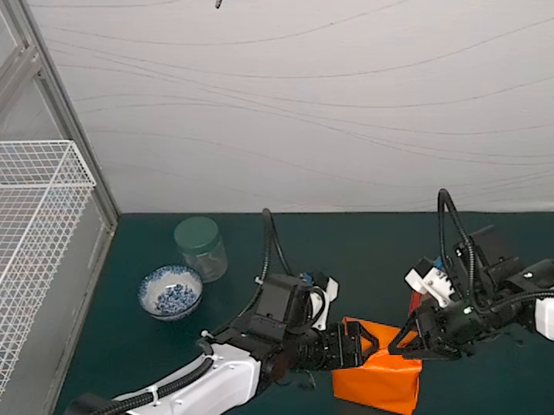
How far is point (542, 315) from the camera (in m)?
0.62
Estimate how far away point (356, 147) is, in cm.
114.2
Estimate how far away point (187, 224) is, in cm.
108.0
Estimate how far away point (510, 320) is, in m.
0.66
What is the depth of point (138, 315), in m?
1.03
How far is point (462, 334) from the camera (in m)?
0.76
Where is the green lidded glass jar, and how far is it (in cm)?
(199, 239), 105.6 cm
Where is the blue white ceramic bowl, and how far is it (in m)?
(170, 292), 1.095 m
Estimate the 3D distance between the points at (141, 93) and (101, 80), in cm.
7.2
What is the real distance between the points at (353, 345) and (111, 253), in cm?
65.6
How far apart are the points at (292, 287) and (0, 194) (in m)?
0.47
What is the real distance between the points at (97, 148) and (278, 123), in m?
0.38
